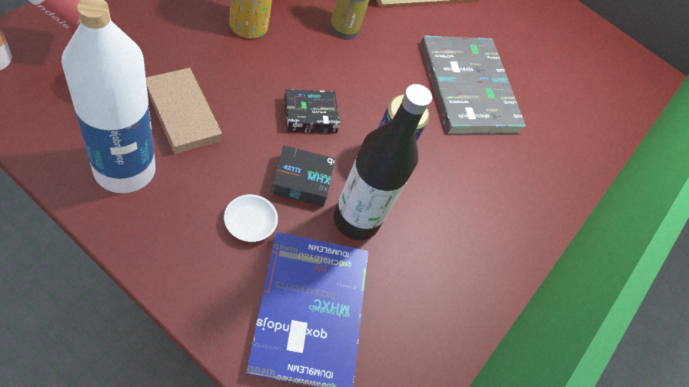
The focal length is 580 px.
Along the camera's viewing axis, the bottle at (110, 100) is 66.7 cm out.
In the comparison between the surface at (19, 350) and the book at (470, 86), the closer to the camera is the book at (470, 86).
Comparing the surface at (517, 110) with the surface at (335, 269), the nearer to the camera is the surface at (335, 269).
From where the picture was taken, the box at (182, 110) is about 91.2 cm away.
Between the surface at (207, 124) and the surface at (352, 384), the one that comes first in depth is the surface at (352, 384).
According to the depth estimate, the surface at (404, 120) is 67.3 cm from the camera.
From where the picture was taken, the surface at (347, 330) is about 79.3 cm away.
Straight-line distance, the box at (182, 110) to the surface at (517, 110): 59.6 cm.
